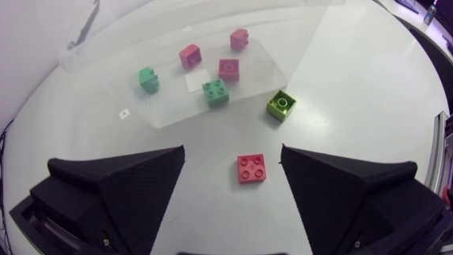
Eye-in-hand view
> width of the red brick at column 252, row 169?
about 32 mm
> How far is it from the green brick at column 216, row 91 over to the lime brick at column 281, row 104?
about 97 mm
